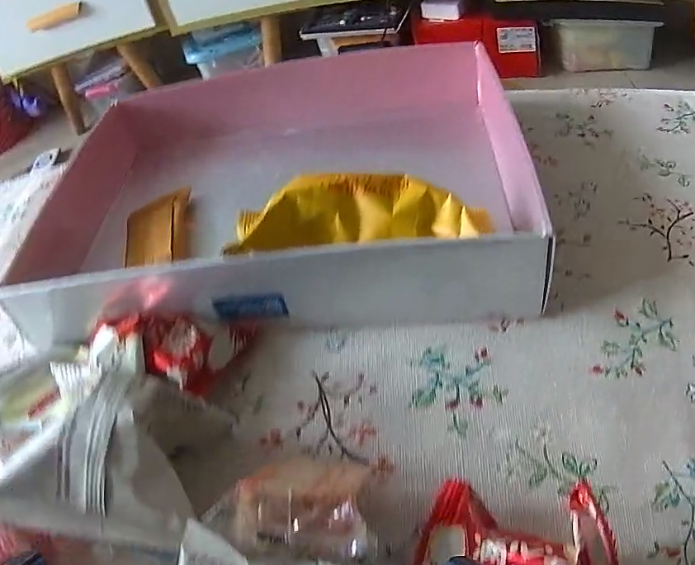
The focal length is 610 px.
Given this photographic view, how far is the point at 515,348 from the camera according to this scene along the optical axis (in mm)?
246

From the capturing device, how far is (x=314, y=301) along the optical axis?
0.834 feet

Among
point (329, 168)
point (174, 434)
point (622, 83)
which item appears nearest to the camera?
point (174, 434)

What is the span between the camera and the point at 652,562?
0.568 feet

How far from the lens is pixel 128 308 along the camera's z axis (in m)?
0.261

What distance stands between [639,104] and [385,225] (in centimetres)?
25.2

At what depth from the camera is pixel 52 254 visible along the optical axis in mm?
310

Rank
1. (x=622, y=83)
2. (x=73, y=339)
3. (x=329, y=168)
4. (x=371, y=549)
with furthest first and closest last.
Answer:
(x=622, y=83) → (x=329, y=168) → (x=73, y=339) → (x=371, y=549)

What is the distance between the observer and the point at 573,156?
0.341m

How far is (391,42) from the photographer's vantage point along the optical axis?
1.062m

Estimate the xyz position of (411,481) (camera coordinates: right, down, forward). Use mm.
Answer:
(24, 70, 210)

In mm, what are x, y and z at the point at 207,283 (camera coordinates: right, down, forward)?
(-57, 0, 249)

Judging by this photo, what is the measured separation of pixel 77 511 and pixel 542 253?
0.639ft

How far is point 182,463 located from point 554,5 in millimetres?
1045

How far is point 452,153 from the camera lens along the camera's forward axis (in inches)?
13.96

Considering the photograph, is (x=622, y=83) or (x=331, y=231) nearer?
(x=331, y=231)

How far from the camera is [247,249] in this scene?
242 millimetres

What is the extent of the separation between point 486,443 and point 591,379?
5.3 centimetres

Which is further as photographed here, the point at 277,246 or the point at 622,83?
the point at 622,83

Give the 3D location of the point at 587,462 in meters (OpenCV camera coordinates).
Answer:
(0.089, 0.061, 0.205)

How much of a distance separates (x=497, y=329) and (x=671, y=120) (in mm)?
233

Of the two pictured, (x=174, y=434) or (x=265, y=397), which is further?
(x=265, y=397)

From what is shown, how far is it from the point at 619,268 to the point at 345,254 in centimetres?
13.5
